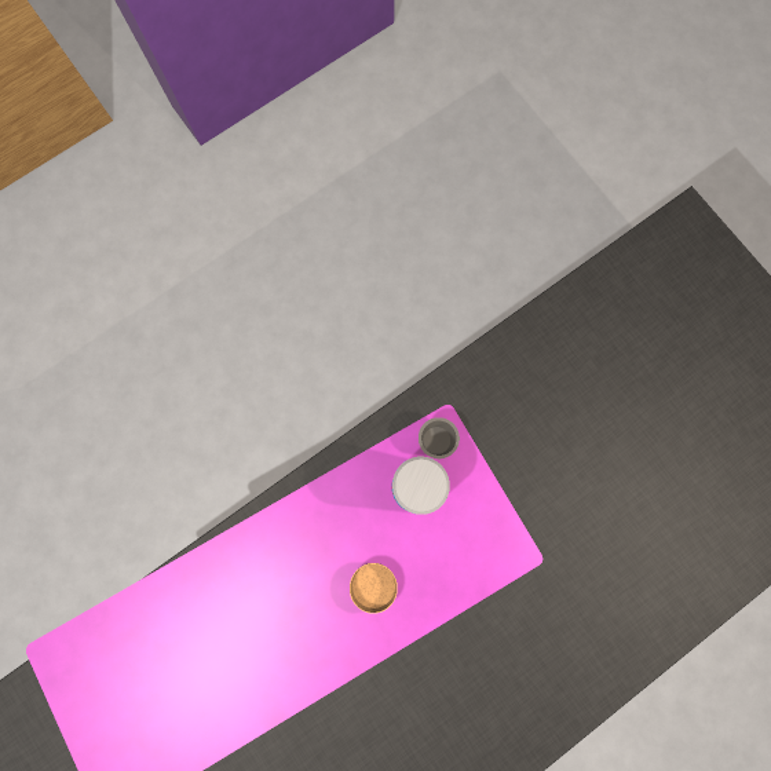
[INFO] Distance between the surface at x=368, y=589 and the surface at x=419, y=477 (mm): 199 mm
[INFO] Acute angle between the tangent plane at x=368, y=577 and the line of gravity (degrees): 90°
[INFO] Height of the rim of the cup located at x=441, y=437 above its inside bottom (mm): 34 mm
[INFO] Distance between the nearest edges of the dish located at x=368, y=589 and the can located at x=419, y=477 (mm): 81 mm
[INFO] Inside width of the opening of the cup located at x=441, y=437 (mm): 49 mm
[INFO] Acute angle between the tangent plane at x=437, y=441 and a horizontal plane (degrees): 0°
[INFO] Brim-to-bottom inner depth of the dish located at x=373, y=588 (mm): 22 mm
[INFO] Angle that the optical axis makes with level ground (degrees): 79°
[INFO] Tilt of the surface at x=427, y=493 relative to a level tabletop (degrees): 0°
